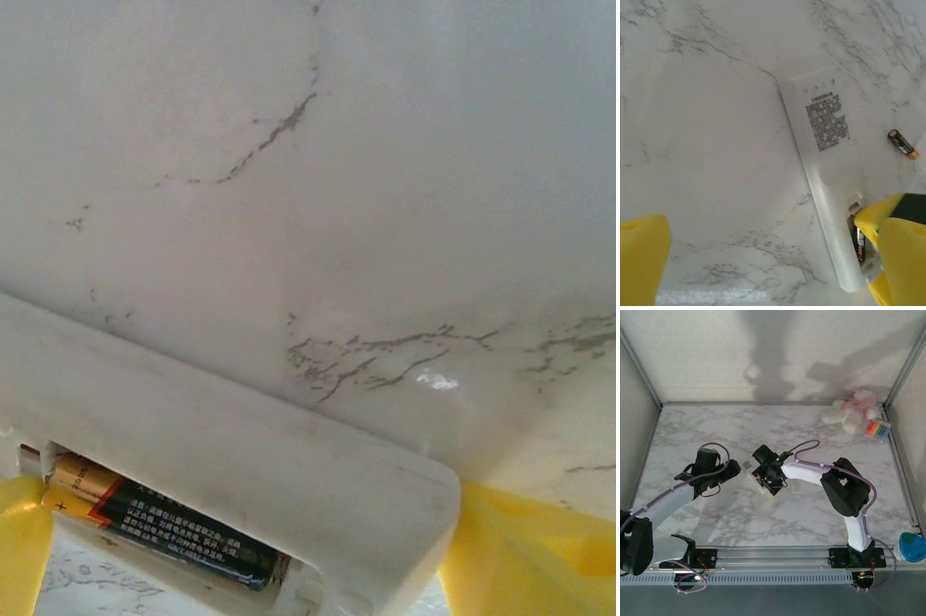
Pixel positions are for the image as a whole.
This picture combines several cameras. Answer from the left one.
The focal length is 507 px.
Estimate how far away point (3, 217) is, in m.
0.095
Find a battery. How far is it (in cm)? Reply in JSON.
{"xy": [169, 524], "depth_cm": 8.8}
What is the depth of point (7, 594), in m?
0.078
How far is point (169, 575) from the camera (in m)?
0.094
